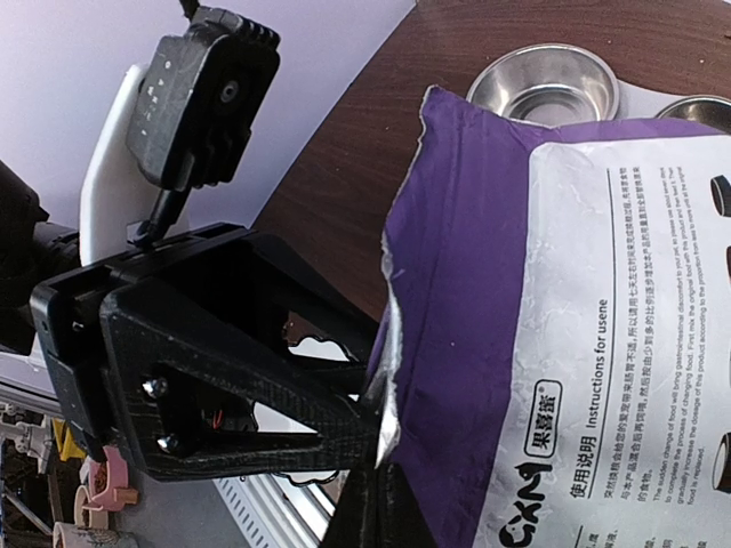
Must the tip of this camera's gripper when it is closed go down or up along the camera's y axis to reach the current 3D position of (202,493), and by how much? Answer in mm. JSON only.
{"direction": "down", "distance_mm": 237}

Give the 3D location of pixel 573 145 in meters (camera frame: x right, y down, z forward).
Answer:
(0.076, -0.047, 0.126)

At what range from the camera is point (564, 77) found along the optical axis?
30.0cm

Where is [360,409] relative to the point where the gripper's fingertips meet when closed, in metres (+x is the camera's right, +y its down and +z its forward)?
(-0.004, -0.019, 0.004)

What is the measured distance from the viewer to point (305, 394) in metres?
0.090

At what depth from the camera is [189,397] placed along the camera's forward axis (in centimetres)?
10.3

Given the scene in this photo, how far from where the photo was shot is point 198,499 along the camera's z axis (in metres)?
0.420

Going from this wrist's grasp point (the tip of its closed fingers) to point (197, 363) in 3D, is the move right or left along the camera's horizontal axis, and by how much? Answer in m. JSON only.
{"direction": "left", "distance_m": 0.044}

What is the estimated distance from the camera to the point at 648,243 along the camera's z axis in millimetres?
99

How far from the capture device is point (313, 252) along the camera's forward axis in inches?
18.44

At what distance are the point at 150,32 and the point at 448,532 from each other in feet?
2.025

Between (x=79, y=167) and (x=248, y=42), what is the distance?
0.508 meters

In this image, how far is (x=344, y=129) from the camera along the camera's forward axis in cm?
54.0

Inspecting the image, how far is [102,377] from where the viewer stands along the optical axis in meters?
0.094

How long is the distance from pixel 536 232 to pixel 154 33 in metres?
0.566

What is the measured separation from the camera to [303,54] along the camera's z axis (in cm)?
55.9

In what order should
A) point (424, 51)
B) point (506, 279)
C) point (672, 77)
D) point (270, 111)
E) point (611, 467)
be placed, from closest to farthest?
point (611, 467)
point (506, 279)
point (672, 77)
point (424, 51)
point (270, 111)

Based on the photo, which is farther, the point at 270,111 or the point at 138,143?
the point at 270,111

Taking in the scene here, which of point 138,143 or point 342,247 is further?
point 342,247

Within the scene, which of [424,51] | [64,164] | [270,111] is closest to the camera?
[64,164]

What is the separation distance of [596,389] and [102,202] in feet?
0.520

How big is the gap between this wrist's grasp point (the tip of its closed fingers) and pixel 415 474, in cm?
1.2

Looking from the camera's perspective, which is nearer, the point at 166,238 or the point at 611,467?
the point at 611,467

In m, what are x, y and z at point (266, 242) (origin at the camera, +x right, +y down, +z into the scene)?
(-0.040, -0.011, 0.146)

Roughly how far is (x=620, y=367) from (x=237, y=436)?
0.383ft

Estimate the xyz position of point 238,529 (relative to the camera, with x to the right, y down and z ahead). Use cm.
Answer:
(-15.4, 29.9, 36.3)

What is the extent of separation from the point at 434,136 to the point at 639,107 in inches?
9.19
